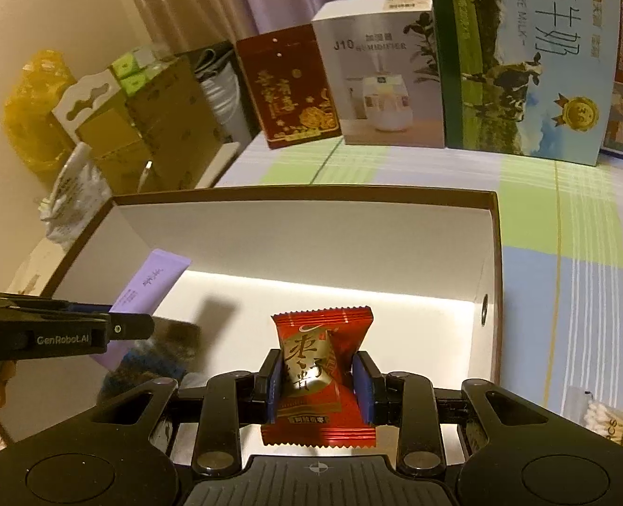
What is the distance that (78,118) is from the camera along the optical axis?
1.009 m

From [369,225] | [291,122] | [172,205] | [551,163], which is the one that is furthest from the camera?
[291,122]

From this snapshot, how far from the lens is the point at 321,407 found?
120 mm

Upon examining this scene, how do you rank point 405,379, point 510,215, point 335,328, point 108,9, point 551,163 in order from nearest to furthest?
point 405,379 < point 335,328 < point 510,215 < point 551,163 < point 108,9

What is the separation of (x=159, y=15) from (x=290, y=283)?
1694 millimetres

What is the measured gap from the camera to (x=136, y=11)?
1.285 m

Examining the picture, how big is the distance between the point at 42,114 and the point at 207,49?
0.670m

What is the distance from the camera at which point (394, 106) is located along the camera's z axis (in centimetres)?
38.3

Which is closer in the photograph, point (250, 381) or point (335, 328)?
point (250, 381)

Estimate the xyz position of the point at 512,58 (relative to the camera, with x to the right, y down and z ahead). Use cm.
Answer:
(20.2, -20.3, 27.6)

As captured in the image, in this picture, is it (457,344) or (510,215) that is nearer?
(457,344)

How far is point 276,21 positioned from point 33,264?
1401 millimetres

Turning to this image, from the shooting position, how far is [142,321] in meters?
0.215

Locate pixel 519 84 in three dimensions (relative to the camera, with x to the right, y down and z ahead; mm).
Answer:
(218, -182, 296)

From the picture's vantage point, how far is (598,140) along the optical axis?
292mm

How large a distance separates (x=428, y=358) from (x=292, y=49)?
0.371m

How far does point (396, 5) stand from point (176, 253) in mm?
352

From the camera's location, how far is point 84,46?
1.157m

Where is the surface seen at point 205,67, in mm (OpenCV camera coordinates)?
(-393, -699, 1145)

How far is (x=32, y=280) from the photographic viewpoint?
3.468ft

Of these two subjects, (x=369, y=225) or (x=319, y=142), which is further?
(x=319, y=142)

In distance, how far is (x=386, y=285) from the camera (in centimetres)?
28.2

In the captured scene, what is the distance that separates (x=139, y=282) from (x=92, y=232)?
98 millimetres
